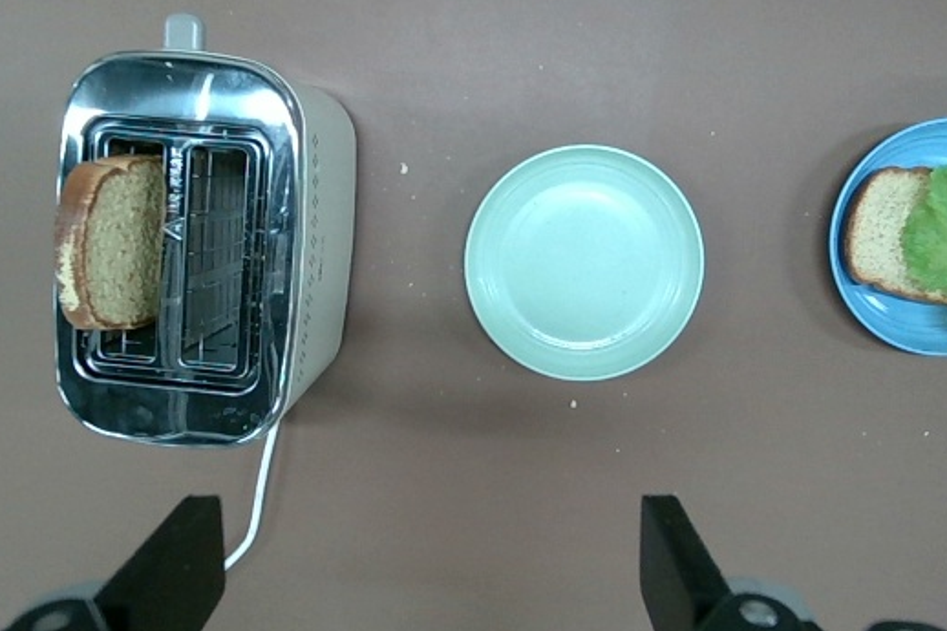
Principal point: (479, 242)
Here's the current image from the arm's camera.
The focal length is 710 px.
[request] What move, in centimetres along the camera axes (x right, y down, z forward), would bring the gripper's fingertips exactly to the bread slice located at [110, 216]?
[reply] (-20.5, -7.7, 24.6)
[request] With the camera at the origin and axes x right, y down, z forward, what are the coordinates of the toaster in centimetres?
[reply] (-13.8, -6.0, 42.7)
